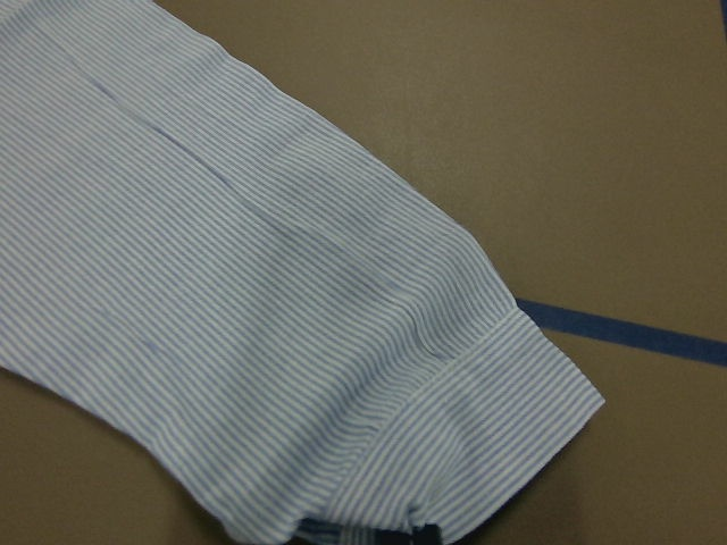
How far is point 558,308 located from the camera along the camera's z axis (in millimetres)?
202

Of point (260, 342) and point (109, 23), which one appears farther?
point (109, 23)

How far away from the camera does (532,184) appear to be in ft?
0.741

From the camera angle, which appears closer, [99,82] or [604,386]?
[604,386]

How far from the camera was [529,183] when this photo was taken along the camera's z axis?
0.226m

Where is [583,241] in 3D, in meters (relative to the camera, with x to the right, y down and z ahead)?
(0.090, -0.012, 0.216)

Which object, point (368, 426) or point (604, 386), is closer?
point (368, 426)

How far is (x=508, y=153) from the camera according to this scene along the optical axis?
0.232 metres

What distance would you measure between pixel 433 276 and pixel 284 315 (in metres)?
0.056

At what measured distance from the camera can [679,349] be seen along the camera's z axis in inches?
7.86

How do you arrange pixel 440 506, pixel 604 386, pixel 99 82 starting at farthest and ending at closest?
pixel 99 82 > pixel 604 386 > pixel 440 506

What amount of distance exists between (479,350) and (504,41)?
163mm

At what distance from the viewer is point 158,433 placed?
16.7cm

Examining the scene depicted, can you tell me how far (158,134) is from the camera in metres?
0.218

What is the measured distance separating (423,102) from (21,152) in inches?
6.65

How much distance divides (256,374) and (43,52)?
0.178 m

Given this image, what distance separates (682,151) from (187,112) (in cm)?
22.3

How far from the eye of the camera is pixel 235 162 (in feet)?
0.705

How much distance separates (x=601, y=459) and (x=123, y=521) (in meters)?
0.157

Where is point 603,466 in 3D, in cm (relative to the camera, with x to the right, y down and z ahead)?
(8.2, 6.7, 17.9)

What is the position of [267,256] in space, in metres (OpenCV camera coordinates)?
(-0.036, -0.006, 0.197)

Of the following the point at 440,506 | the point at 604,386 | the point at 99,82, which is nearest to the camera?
the point at 440,506

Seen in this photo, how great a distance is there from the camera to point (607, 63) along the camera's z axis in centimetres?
26.1
